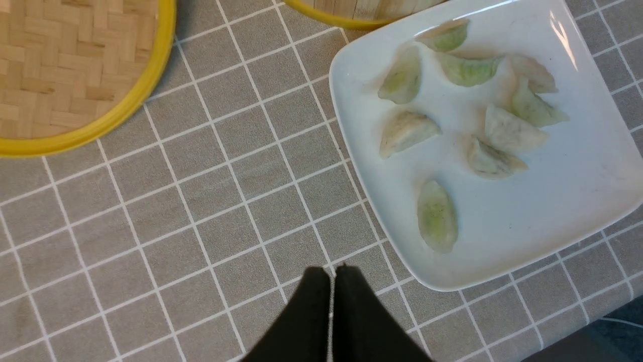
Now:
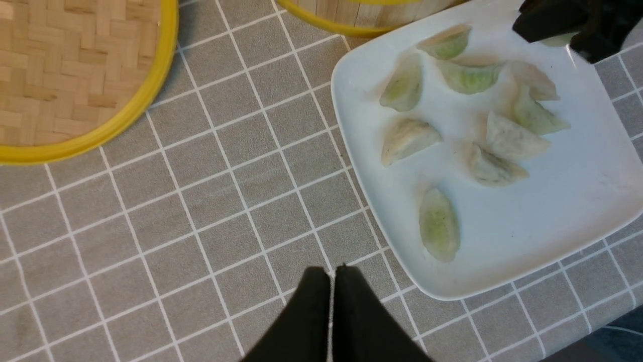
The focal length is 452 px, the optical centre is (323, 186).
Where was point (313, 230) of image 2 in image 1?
[311, 222]
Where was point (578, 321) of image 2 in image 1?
[576, 312]
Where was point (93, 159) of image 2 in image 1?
[90, 151]
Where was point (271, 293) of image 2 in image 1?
[269, 285]
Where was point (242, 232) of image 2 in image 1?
[240, 224]
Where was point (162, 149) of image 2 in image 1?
[159, 141]
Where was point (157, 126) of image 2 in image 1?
[155, 119]
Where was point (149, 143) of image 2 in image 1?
[147, 136]
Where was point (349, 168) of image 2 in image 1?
[348, 160]
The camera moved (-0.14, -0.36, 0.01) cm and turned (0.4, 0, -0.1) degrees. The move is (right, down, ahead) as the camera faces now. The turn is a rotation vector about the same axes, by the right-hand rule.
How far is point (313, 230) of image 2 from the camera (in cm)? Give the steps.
In image 1: (311, 222)
Lens distortion: small
With the camera's turn undone = (311, 222) rotated by (-0.4, 0, 0.1) degrees = (311, 225)
Shift in y = 225 - 230 = -5 px, too small to triangulate
Depth ~ 39.4 cm
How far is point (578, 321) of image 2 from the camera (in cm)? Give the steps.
In image 1: (576, 312)
Lens distortion: small
With the camera's turn undone = (576, 312) rotated by (-0.4, 0, 0.1) degrees = (576, 316)
Shift in y = 316 - 321 = -5 px, too small to triangulate
Depth ~ 39.8 cm
